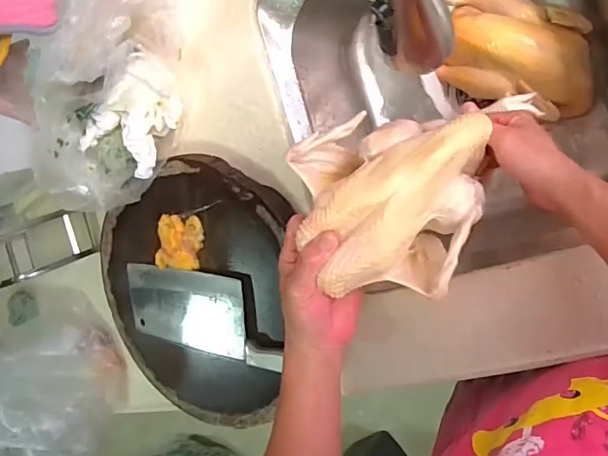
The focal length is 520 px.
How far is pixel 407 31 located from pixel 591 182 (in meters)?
0.248

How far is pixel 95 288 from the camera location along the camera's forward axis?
0.908 m

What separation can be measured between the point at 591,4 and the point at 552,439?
551 millimetres

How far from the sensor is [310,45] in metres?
0.660

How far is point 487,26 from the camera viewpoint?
573mm

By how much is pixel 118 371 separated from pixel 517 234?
686 mm

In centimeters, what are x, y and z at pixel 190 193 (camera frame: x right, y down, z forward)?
(-14.2, -4.3, 63.7)

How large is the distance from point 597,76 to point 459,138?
1.101 feet

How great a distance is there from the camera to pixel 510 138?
43.9 cm

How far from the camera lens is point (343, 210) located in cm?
43.4

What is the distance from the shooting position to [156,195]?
662mm

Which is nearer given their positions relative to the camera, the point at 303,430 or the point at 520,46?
the point at 303,430

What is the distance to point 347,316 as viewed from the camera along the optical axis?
1.601 ft

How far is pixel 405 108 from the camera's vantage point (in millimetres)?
770

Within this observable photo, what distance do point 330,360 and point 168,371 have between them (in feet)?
1.188

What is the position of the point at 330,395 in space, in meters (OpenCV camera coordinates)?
(0.022, 0.156, 0.471)

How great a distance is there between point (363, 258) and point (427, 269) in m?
0.076

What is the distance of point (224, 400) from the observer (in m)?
0.700

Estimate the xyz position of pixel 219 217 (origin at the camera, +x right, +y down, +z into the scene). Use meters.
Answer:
(-0.104, -0.013, 0.632)
